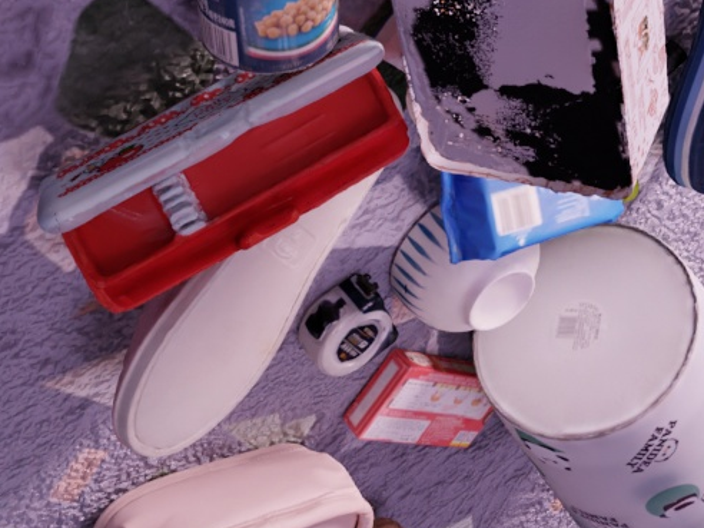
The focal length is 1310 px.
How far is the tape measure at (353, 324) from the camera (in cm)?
94.7
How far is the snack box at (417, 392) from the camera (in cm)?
108.5
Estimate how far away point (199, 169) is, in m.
0.67
